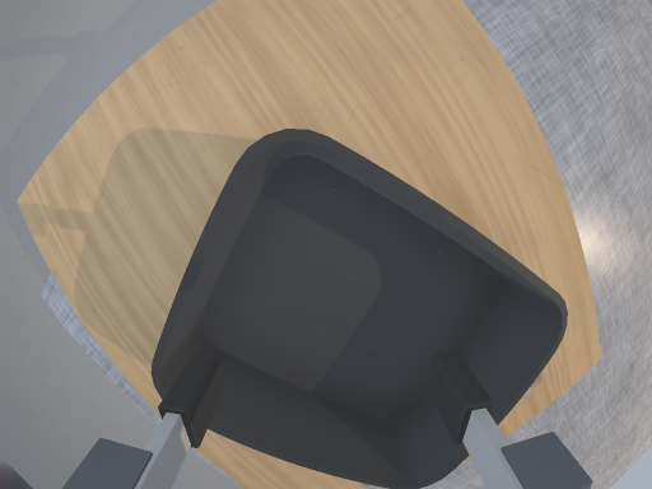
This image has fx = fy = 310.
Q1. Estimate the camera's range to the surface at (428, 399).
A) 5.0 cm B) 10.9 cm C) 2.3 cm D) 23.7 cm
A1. D

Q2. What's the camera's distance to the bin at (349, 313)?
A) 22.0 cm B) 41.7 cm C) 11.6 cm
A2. A

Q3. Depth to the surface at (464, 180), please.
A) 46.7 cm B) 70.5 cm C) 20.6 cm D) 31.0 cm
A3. C

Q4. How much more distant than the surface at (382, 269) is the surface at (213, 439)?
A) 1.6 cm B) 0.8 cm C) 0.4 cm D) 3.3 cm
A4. D

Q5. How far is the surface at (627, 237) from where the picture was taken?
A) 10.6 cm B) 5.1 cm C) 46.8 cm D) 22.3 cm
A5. D

